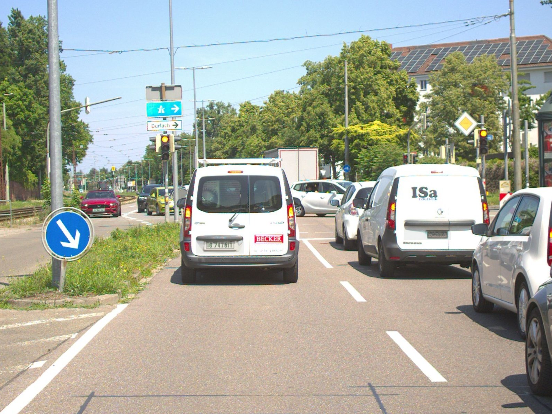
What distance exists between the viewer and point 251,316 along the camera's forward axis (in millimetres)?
13419

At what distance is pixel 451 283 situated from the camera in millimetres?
17720

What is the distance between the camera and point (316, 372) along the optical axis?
9508 millimetres

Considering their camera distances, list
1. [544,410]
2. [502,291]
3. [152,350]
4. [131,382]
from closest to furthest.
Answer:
[544,410], [131,382], [152,350], [502,291]

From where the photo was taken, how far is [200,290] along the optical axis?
656 inches

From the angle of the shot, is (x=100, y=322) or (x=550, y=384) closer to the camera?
(x=550, y=384)

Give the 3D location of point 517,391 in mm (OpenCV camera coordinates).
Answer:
(1773, 1346, 8720)

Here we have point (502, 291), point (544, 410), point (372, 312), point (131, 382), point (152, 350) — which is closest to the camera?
point (544, 410)

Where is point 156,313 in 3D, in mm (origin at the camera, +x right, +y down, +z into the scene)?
(-1390, 1228, 13711)

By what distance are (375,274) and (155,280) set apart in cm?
368

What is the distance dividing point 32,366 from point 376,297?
6622 mm

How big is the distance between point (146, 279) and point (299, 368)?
783 cm

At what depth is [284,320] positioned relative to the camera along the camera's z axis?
42.7 feet

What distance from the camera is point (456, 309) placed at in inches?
557

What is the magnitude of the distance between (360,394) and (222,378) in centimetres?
113

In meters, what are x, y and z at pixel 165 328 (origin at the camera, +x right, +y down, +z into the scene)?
(-1.15, 1.26, 12.29)

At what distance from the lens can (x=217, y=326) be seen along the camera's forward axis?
1258 cm

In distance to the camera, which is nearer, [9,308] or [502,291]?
[502,291]

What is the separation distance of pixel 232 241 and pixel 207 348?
6.37 m

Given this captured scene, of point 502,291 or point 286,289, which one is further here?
point 286,289

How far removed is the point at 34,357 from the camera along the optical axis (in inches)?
406

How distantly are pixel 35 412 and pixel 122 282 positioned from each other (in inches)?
295

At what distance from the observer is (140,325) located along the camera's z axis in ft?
41.2
